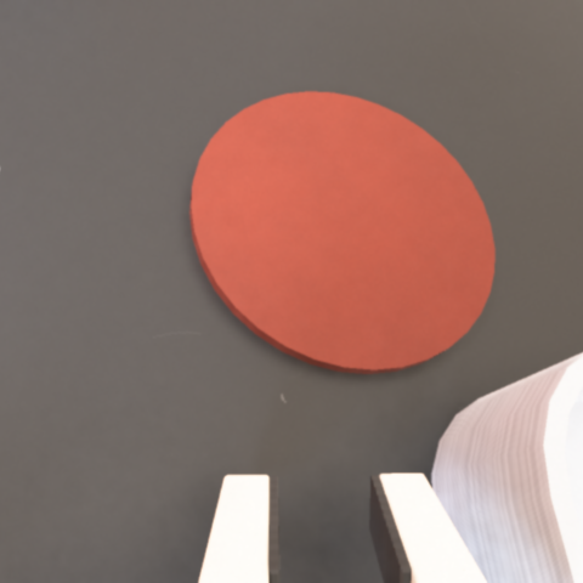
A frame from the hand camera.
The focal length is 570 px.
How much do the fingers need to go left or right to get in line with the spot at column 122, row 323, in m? Left: 0.048 meters
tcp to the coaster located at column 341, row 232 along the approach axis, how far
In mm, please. 56 millimeters
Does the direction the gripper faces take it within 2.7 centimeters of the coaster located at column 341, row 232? Nope
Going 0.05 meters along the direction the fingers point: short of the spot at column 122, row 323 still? Nope
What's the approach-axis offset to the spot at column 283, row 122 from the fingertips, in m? 0.075 meters
